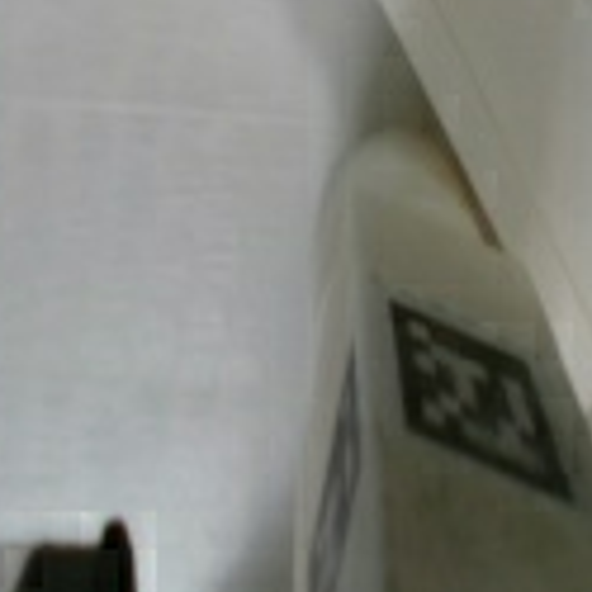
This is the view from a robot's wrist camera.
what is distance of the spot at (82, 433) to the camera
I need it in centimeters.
15.7
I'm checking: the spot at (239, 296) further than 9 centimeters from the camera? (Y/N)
Y
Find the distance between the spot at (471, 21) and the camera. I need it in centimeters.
11.3
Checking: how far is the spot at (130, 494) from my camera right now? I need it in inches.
6.3
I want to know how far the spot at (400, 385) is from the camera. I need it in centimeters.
8.4
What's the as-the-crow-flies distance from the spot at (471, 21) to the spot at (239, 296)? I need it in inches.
2.3
